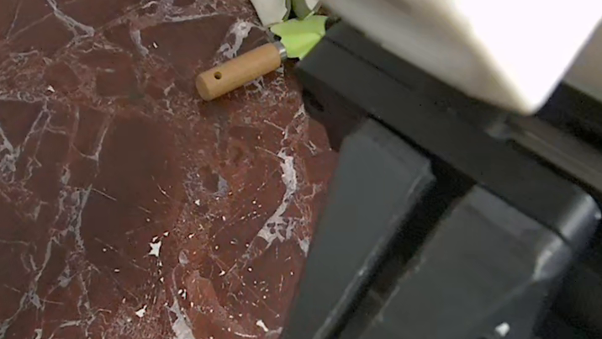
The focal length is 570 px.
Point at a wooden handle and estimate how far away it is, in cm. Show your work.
Pixel: (222, 78)
Endpoints: (198, 90), (282, 51)
Span in pixels = √((282 − 198)² + (90 − 51)²) = 93 px
Actual span ≈ 8.7 cm
Depth = focal length × actual span ÷ span in pixels = 570 × 8.7 ÷ 93 = 53.3 cm
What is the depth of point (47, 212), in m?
0.436
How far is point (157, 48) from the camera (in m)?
0.523
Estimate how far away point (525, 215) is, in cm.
10.7
